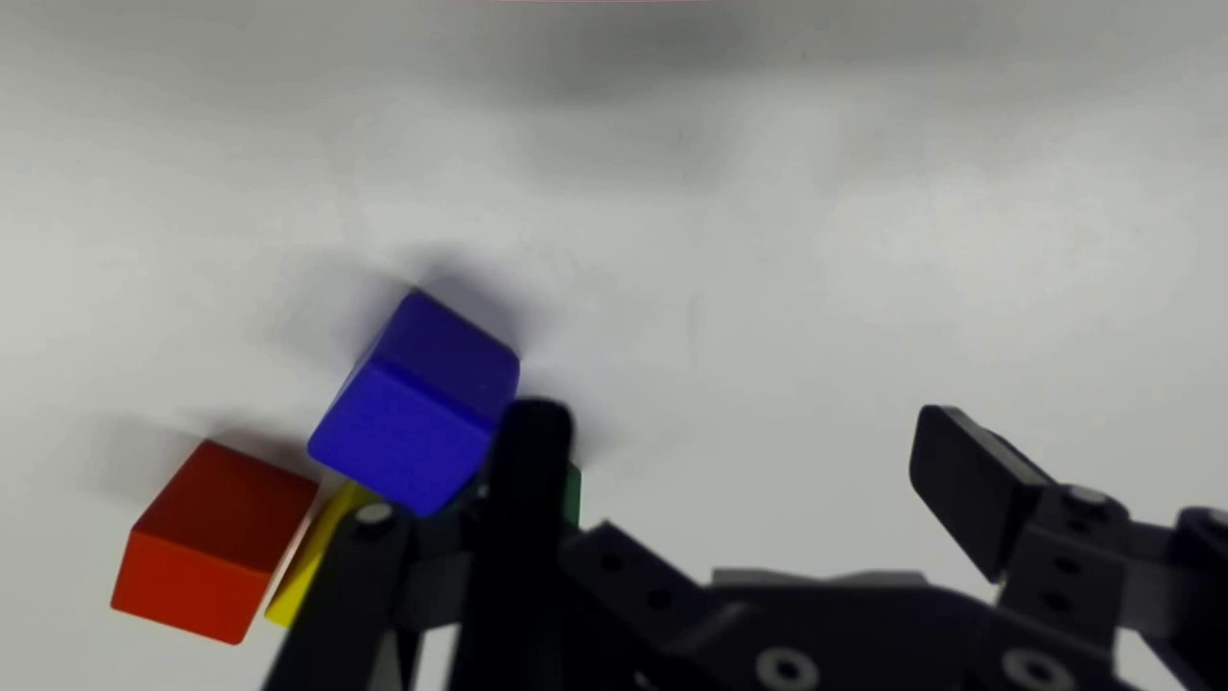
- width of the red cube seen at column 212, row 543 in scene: 51 mm
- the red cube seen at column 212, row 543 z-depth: 244 mm
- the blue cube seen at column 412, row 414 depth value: 206 mm
